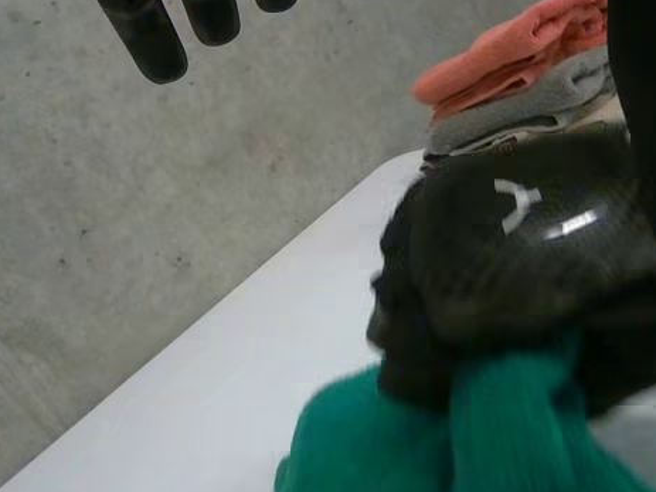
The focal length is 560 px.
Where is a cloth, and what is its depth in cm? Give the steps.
Position in the image: (566, 24)
Edges: (500, 25), (532, 82)
Size in the image = √((532 − 500)² + (82 − 25)²) = 65 px
Physical size ≈ 6.7 cm
Depth = focal length × physical size ÷ size in the image = 560 × 6.7 ÷ 65 = 57.7 cm
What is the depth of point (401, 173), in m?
0.877
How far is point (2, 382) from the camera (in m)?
0.551
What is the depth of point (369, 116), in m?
0.992
